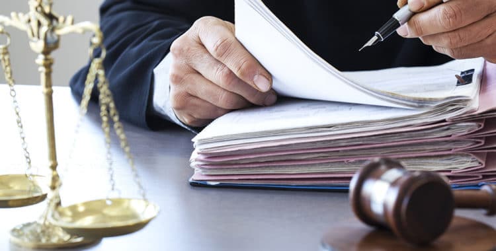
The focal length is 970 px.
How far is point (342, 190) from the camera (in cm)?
92.7
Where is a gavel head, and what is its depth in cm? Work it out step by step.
Location: (402, 201)
Edge pixels: (350, 182), (451, 218)
Size in pixels = sqrt((451 - 350)^2 + (218 - 182)^2) = 107 px
Actual size ≈ 7.4 cm
Distance = focal length * actual size / size in pixels = 970 * 7.4 / 107 = 67.1 cm
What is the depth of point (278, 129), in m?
0.940
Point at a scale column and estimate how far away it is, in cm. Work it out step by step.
Location: (49, 114)
Edge pixels: (43, 53), (54, 189)
Size in pixels = sqrt((54 - 43)^2 + (189 - 53)^2) = 136 px
Actual size ≈ 10.5 cm
Distance = focal length * actual size / size in pixels = 970 * 10.5 / 136 = 74.9 cm
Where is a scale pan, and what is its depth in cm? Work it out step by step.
Location: (105, 216)
Edge pixels: (51, 220), (158, 211)
Size in pixels = sqrt((158 - 51)^2 + (220 - 211)^2) = 107 px
Actual size ≈ 8.2 cm
Distance = focal length * actual size / size in pixels = 970 * 8.2 / 107 = 74.3 cm
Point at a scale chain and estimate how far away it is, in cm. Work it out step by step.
Location: (118, 127)
Edge pixels: (100, 65), (145, 199)
Size in pixels = sqrt((145 - 100)^2 + (199 - 65)^2) = 141 px
Actual size ≈ 10.6 cm
Distance = focal length * actual size / size in pixels = 970 * 10.6 / 141 = 72.9 cm
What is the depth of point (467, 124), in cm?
89.5
